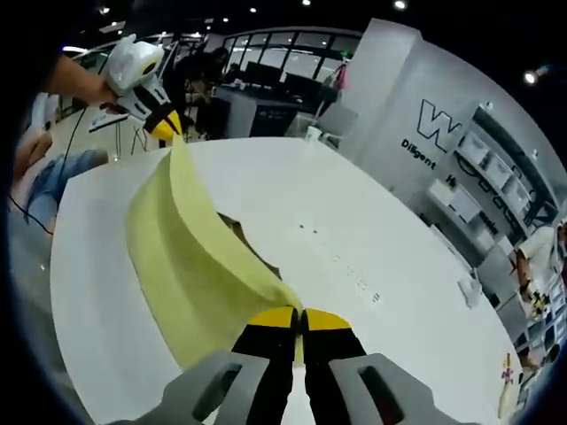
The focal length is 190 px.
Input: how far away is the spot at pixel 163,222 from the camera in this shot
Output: The camera is 221 mm from the spot at pixel 163,222.
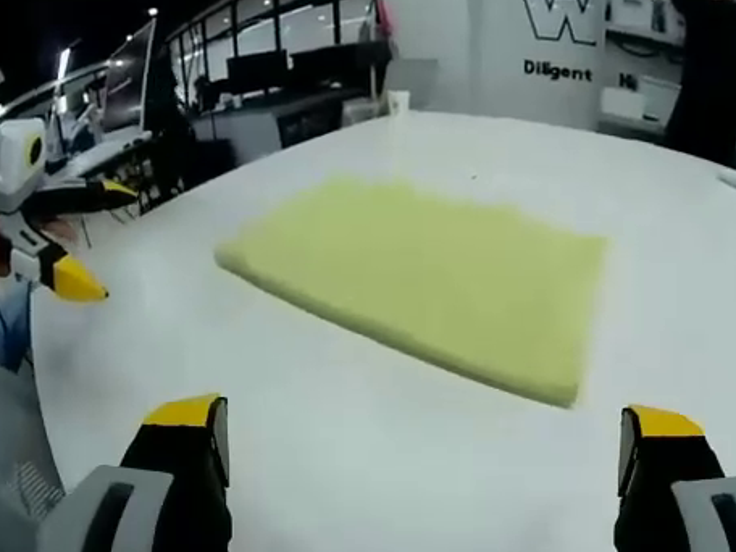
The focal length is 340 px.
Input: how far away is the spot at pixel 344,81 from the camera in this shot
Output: The camera is 2539 mm from the spot at pixel 344,81.
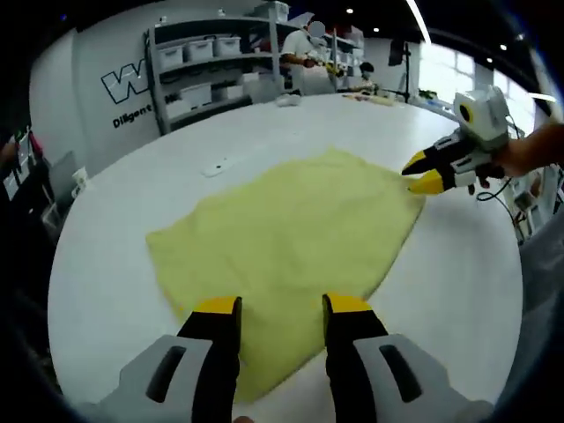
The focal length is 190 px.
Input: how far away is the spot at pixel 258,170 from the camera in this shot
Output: The camera is 319 mm from the spot at pixel 258,170.
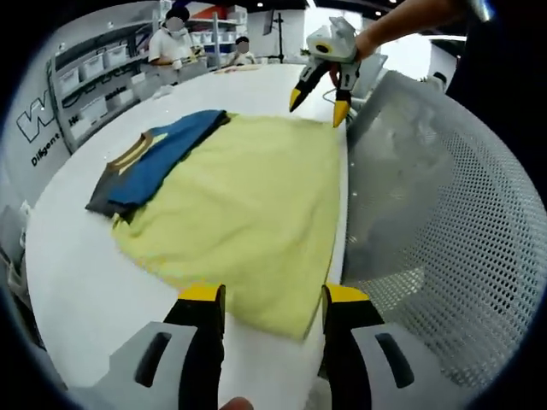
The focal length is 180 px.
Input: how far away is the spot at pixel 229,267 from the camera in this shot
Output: The camera is 148 mm from the spot at pixel 229,267.
